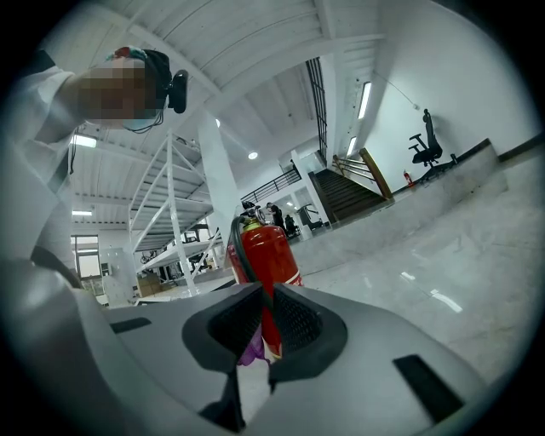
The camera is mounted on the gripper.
pixel (356, 186) range from camera ... 3.14 metres
pixel (156, 166) depth from viewpoint ... 1.34 metres
distance camera to pixel (293, 146) ... 6.55 metres
foreground pick, pixel (325, 180) vs pixel (235, 141) ... Pixel (325, 180)
pixel (382, 192) depth ... 2.14 metres
